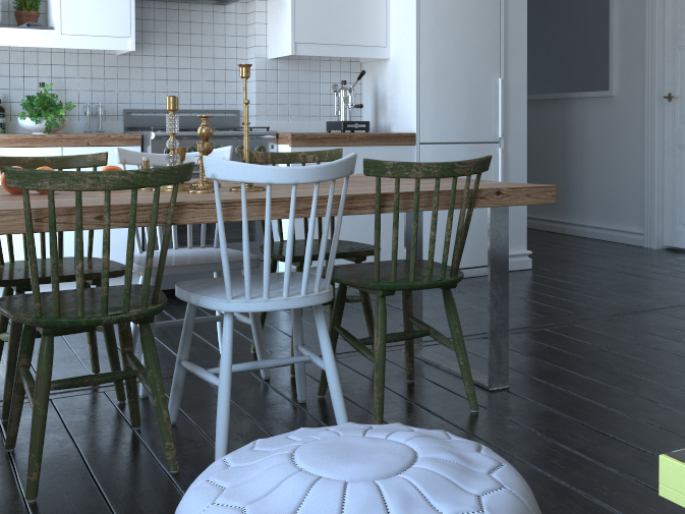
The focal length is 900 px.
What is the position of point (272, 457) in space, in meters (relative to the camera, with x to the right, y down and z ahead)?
(-0.11, 0.32, 1.53)

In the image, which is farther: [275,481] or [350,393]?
[350,393]

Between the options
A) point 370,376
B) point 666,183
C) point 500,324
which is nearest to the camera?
point 500,324

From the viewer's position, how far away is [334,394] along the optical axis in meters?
2.70

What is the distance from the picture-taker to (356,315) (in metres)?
4.44

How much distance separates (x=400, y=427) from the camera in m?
1.72

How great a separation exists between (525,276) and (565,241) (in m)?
1.69

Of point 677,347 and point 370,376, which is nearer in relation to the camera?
point 370,376

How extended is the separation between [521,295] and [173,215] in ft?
9.27

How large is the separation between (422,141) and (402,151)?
0.14 metres

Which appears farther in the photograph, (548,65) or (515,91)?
(548,65)

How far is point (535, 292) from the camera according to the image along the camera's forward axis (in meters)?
4.93

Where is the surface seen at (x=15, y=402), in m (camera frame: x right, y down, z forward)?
(-0.91, 0.40, 2.67)

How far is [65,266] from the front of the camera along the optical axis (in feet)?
10.4

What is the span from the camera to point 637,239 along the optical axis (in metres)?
6.69

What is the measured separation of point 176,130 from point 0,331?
3.19 ft

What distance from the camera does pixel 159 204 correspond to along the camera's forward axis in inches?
95.7

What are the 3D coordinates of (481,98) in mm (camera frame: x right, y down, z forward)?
(842, -956, 5314)

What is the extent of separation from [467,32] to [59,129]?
237 cm

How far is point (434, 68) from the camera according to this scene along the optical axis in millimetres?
5154

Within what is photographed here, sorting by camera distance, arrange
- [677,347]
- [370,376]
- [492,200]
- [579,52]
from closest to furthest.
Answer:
[492,200] → [370,376] → [677,347] → [579,52]

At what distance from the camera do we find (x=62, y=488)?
7.99ft

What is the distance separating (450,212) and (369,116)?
9.94 feet
